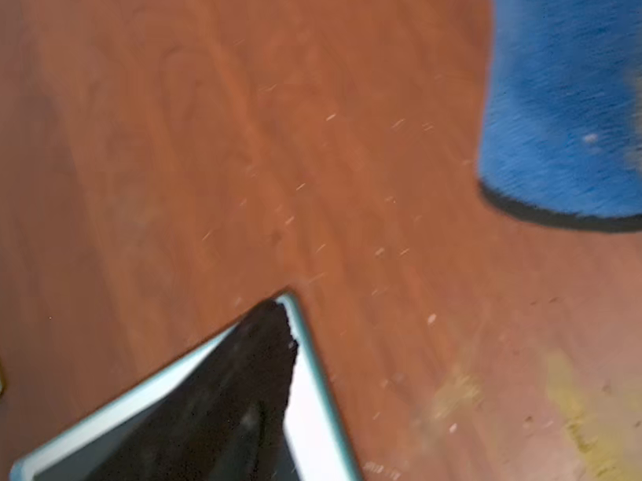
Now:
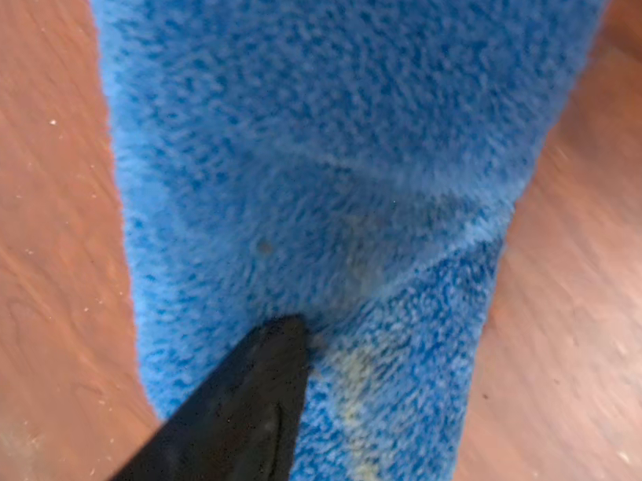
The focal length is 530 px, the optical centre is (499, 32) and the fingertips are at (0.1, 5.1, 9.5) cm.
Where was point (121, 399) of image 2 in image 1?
[269, 165]
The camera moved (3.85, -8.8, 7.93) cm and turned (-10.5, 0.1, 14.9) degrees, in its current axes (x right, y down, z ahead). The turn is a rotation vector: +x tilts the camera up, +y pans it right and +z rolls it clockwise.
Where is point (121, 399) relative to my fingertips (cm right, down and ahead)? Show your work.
Match in image 1: (269, 165)
Lens distortion: small
Corrected for the turn = (269, 165) rotated by (10.5, -0.1, -14.9) degrees = (305, 118)
Shift in y = 118 - 399 = -281 px
Pixels from centre = 118 - 32 = 86 px
Depth = (focal length * move down - pixels from centre * move ahead) / shift = (530 * (-8.8) - 86 * 7.93) / (-281) = (-4664 - 681.98) / (-281) = -5345.98 / (-281) = 19.0 cm
Right of the camera ≈ -13.6 cm
Down from the camera ≈ 12.3 cm
From the fingertips = (right, down, depth) - fingertips = (-13.6, 12.3, 19.0) - (0.1, 5.1, 9.5) = (-13.7, 7.2, 9.5) cm
Is that point where the fingertips would close? no
